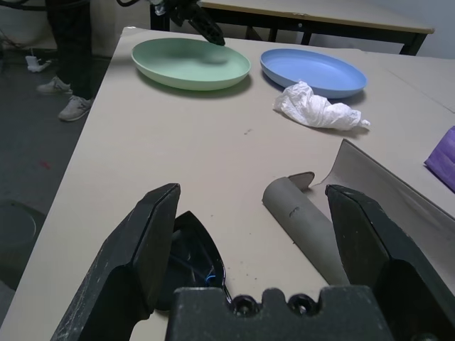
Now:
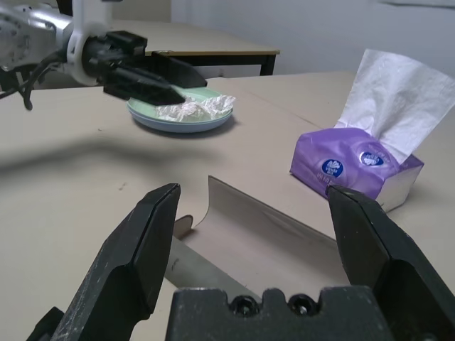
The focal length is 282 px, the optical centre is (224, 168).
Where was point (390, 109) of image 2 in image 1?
out of view
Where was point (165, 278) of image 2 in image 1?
[278, 223]
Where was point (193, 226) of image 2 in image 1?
[310, 185]
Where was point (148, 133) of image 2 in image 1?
[274, 88]
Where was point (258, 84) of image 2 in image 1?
[398, 63]
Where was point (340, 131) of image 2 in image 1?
out of view
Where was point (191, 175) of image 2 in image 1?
[313, 137]
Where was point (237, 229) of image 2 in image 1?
hidden
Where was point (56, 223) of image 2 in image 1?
[188, 146]
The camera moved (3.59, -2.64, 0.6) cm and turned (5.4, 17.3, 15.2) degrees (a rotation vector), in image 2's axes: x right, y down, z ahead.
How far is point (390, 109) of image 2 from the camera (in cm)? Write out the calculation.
In image 1: out of view, so can't triangulate
Depth: about 31.8 cm
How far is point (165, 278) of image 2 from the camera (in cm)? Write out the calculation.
In image 1: (278, 223)
Lens distortion: small
Without the rotation = (278, 223) rotated by (-5.4, -17.3, -15.2) degrees = (209, 245)
Shift in x = 209 - 165 = 44 px
Pixels from centre = 209 - 224 = -15 px
Depth = (focal length * move right - pixels from centre * move ahead) / shift = (282 * 3.59 - (-15) * 0.6) / 44 = (1012.38 - (-9)) / 44 = 1021.38 / 44 = 23.2 cm
